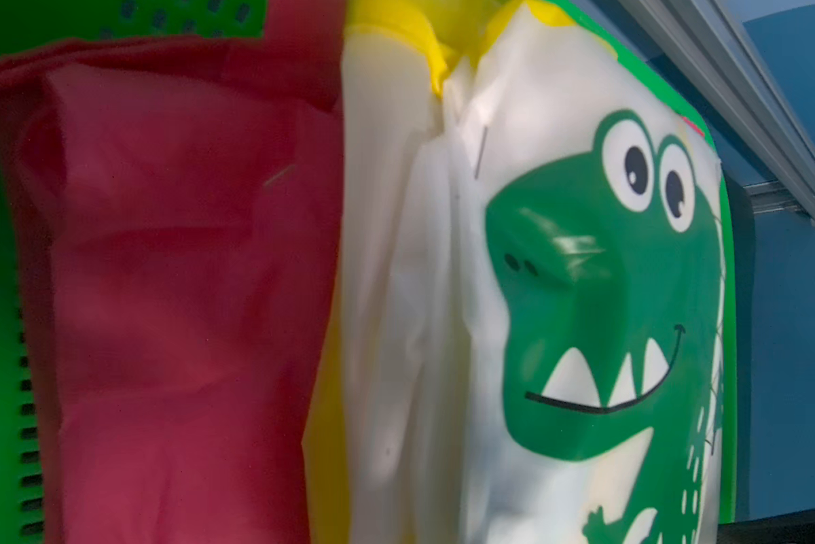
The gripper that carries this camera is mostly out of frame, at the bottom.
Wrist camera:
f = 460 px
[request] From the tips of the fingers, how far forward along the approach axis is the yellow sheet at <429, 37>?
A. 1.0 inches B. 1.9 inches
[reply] B
